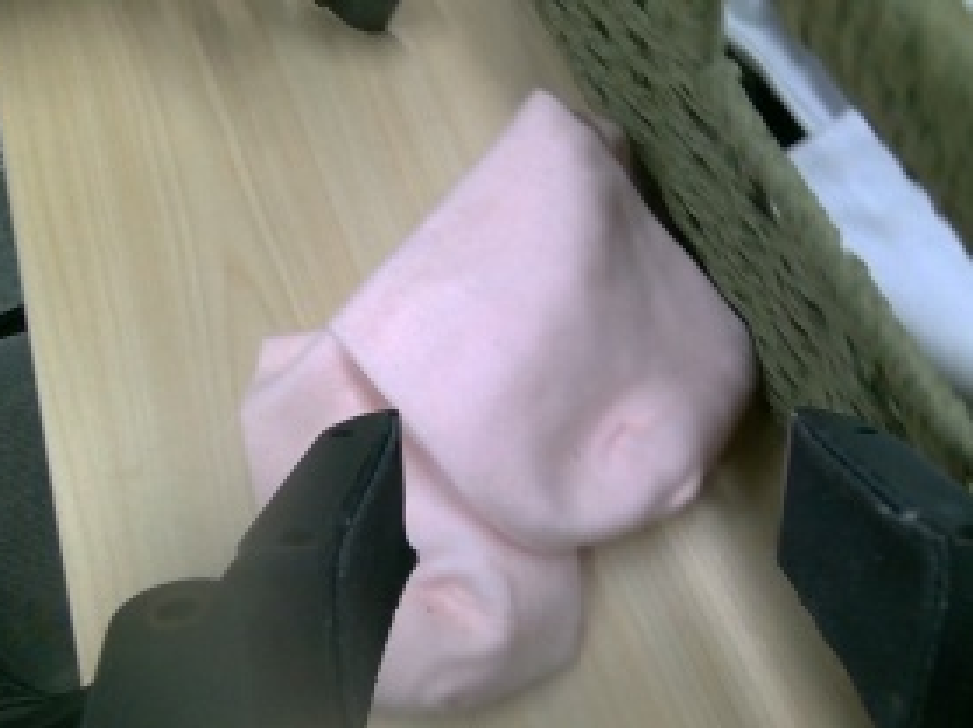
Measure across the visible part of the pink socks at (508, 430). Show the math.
Physical size: about 8.3 cm
Opposite edges: (368, 280), (612, 541)
Size in pixels = sqrt((612 - 368)^2 + (541 - 280)^2) = 357 px
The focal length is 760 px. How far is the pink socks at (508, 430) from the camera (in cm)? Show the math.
Depth = focal length * physical size / size in pixels = 760 * 8.3 / 357 = 17.7 cm
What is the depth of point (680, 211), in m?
0.18
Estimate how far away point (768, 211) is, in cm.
13.5
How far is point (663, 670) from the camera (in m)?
0.17
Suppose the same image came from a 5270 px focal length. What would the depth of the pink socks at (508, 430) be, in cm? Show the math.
Depth = focal length * physical size / size in pixels = 5270 * 8.3 / 357 = 122.5 cm
